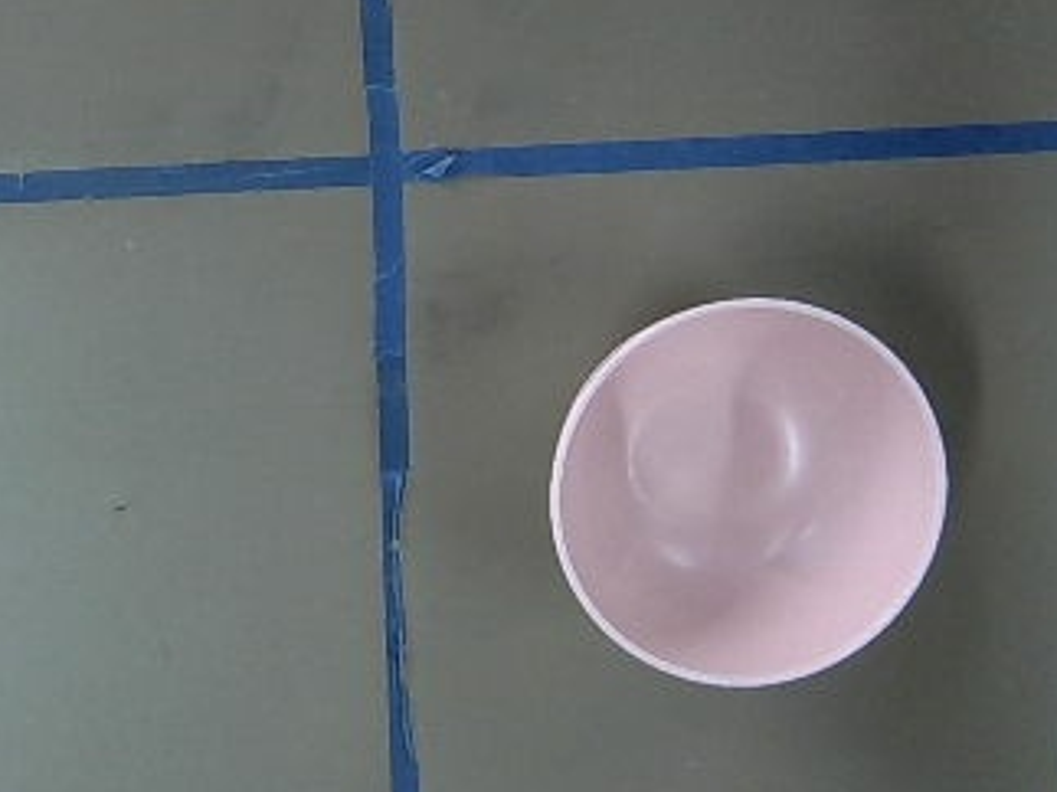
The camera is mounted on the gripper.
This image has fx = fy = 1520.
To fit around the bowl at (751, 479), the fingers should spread 11.8cm.
